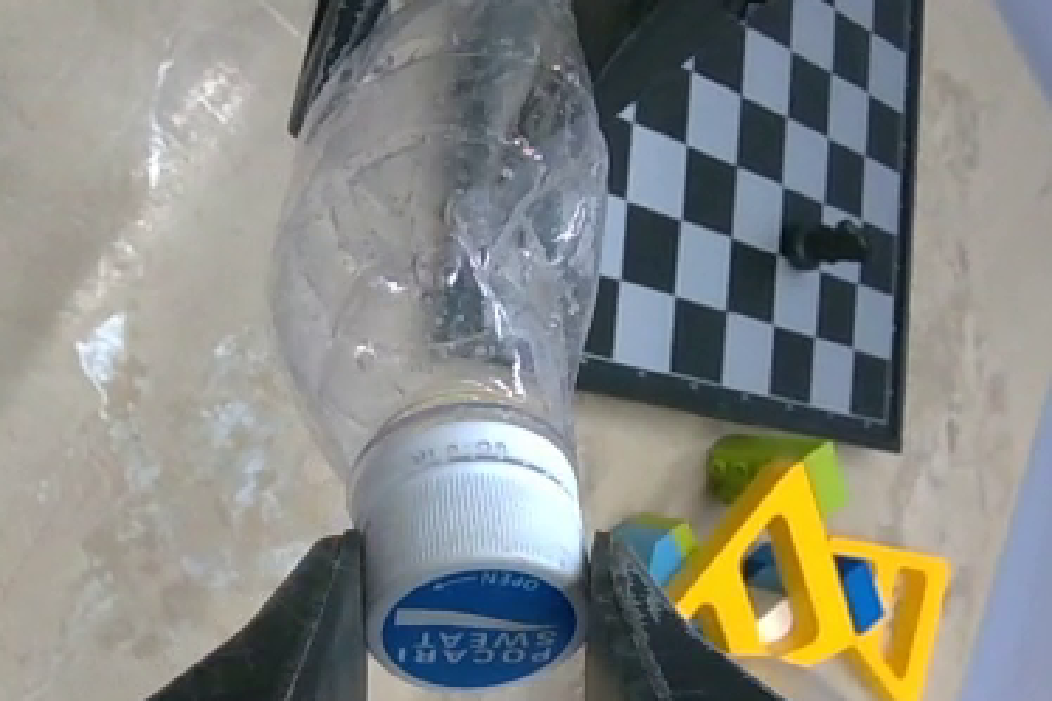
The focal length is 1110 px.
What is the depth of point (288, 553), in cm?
40.4
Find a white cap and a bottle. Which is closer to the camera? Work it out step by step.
White cap: pixel (462, 508), depth ≈ 13.6 cm
Bottle: pixel (445, 212), depth ≈ 16.5 cm
Depths: 13.6 < 16.5
Closer: white cap
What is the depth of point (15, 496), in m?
0.345
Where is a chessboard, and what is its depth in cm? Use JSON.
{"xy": [769, 142], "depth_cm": 54.9}
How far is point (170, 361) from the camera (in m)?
0.377
